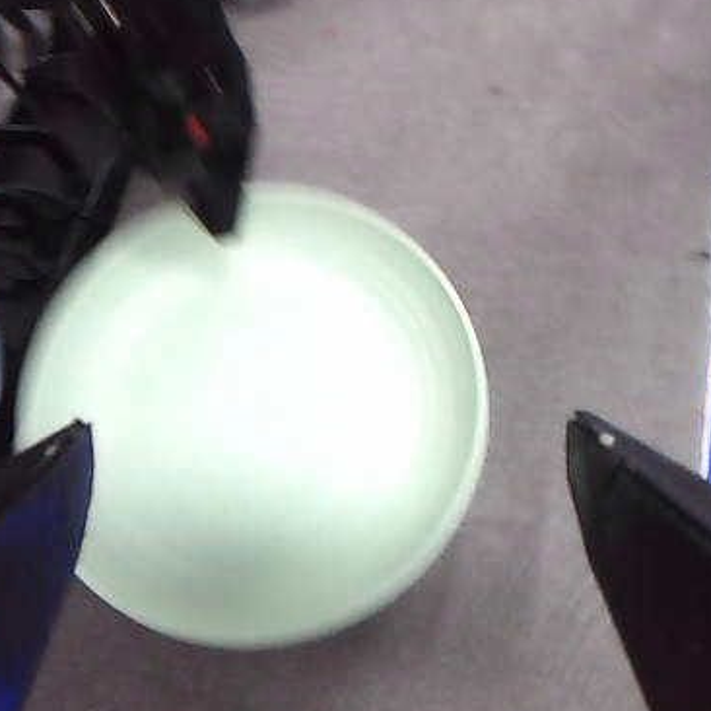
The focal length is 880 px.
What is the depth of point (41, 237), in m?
0.527
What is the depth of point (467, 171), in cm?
50.0
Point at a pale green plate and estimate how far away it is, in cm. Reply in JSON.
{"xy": [274, 383], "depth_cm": 37.6}
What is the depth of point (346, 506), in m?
0.348
